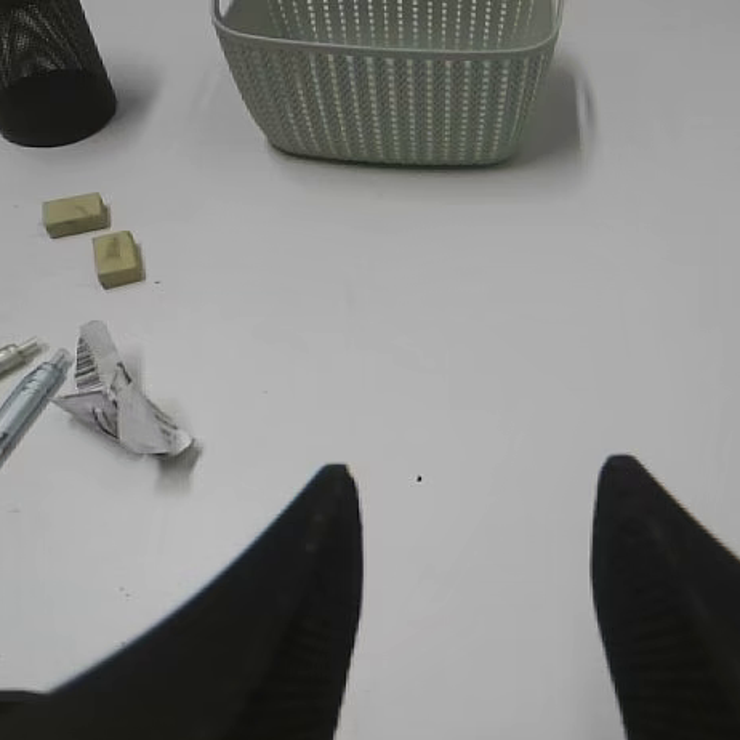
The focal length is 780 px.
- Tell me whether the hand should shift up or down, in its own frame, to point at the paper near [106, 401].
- The gripper should go down.
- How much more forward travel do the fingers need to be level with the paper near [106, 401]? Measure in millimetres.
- 242 mm more.
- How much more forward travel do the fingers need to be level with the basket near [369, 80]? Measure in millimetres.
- 377 mm more.
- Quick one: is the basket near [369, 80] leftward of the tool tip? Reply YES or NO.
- YES
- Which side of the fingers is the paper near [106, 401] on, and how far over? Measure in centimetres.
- Something like 18 cm left.
